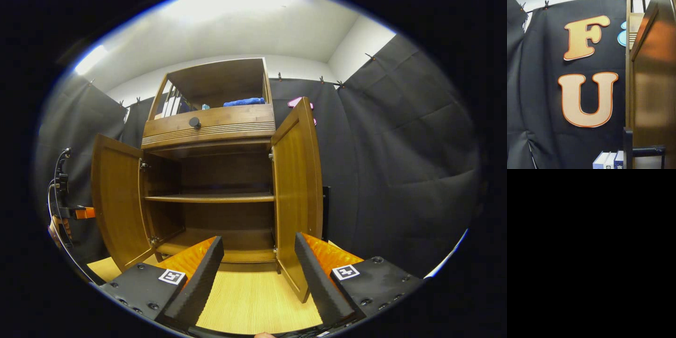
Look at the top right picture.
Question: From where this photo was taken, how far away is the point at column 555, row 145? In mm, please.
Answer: 863

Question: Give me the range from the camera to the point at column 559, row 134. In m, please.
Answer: 0.856

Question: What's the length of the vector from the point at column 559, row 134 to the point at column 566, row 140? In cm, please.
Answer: 5.9

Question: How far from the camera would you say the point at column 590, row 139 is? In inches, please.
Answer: 31.6

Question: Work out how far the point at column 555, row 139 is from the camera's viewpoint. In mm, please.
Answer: 869

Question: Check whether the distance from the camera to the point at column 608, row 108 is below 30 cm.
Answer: nope

